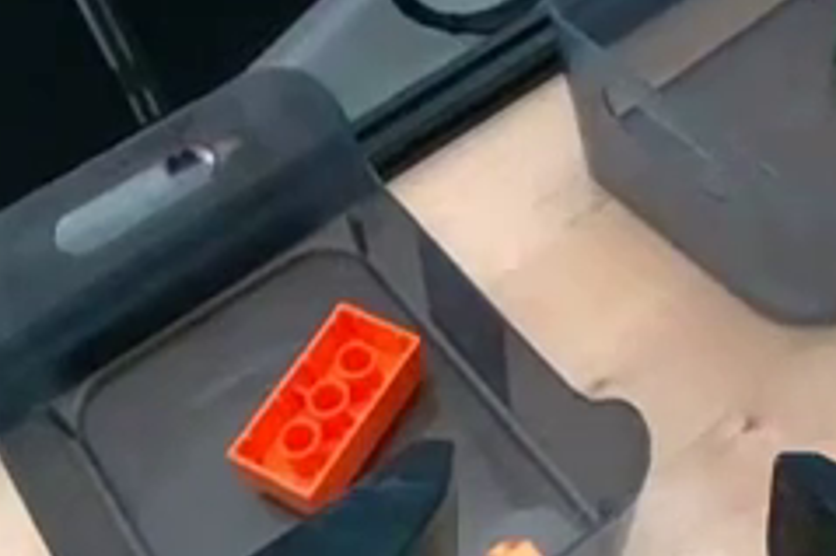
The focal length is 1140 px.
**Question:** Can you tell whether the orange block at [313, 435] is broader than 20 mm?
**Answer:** yes

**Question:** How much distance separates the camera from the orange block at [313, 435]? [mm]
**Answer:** about 351 mm

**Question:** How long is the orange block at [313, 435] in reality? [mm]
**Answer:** about 65 mm

